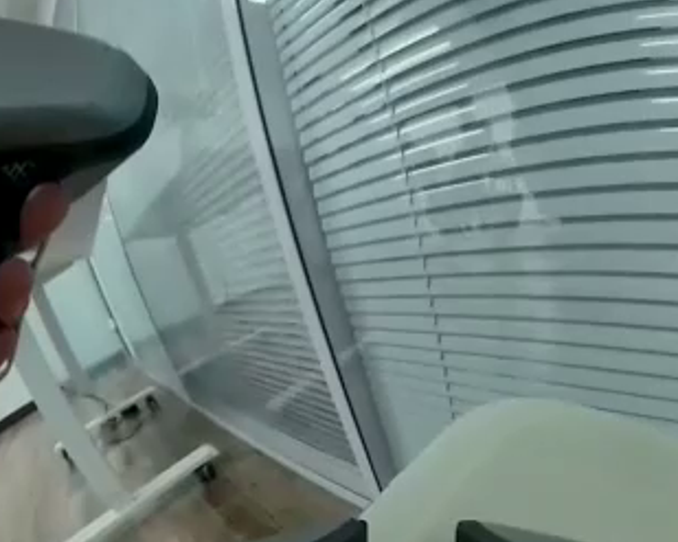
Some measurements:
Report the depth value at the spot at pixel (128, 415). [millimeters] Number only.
1555
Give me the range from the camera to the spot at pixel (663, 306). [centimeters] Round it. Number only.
17
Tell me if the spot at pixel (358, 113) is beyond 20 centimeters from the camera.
yes
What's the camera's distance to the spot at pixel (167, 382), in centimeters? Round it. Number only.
152
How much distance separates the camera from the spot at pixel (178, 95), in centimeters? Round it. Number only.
51
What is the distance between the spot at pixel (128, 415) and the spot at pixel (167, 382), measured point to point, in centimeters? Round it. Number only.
34
